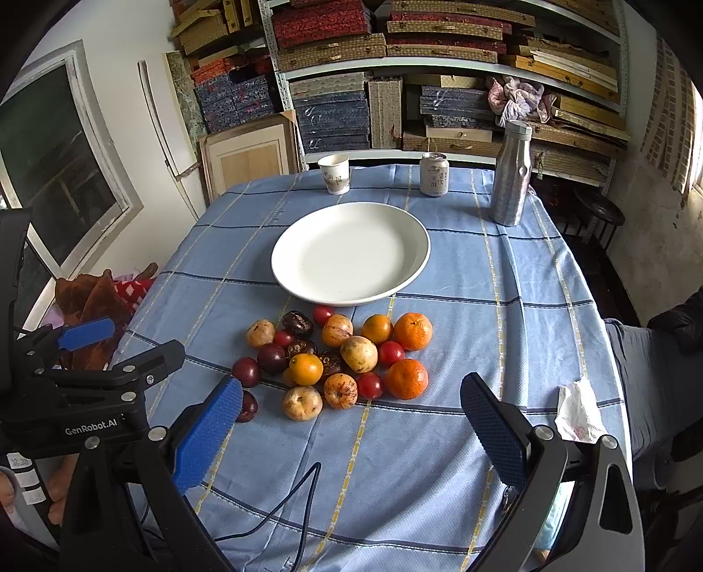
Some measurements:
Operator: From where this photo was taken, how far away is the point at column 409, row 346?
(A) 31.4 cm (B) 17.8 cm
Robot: A
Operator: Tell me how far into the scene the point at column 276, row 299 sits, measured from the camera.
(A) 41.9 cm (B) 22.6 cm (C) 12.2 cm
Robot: A
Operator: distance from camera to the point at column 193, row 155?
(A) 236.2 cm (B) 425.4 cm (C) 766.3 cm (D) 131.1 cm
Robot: D
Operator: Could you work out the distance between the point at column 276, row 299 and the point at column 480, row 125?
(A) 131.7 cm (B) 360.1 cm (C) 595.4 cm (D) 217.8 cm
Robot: A
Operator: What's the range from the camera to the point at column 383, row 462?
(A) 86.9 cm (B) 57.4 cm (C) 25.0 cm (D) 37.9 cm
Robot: C
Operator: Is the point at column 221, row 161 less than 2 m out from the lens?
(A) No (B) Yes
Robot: B
